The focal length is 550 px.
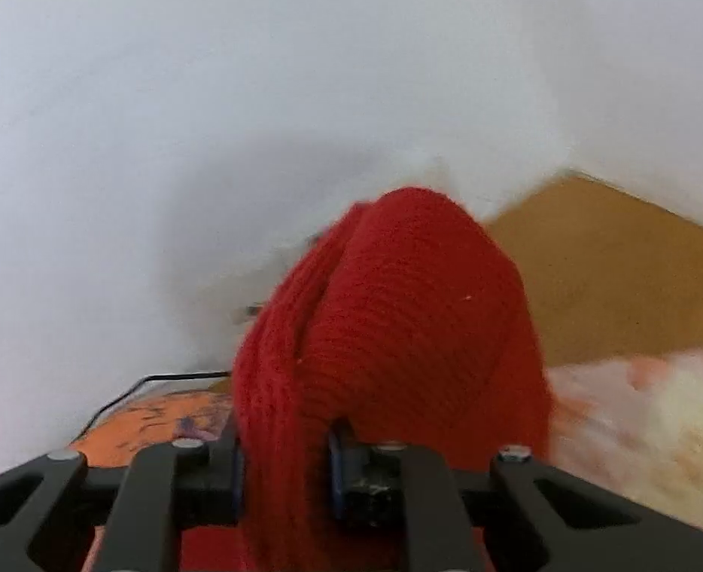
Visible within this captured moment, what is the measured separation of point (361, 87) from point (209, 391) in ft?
1.077

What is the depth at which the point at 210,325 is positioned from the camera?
1.765 feet

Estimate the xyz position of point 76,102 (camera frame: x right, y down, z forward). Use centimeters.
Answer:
(-22.8, -15.6, 41.4)

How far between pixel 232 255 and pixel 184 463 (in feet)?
1.443

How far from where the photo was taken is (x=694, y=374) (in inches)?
13.42

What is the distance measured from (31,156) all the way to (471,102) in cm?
42.1

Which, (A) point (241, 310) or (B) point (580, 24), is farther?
(A) point (241, 310)

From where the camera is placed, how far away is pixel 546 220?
1.891 feet

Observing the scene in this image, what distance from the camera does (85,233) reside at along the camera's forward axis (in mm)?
461

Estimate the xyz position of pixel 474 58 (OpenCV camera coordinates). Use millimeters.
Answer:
(127, -227, 525)

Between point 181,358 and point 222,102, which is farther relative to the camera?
point 181,358

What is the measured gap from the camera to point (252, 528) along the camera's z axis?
0.099 m

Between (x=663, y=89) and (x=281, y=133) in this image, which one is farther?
(x=281, y=133)

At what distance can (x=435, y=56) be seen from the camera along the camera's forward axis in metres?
0.511

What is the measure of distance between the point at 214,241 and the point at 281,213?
0.068 meters

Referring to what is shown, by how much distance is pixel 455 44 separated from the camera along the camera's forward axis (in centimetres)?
51.3

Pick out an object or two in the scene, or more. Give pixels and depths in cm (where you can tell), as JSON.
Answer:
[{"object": "red garment", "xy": [390, 328]}, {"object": "wooden floor strip", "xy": [669, 274], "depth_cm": 44.4}]

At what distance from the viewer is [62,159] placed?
428 mm
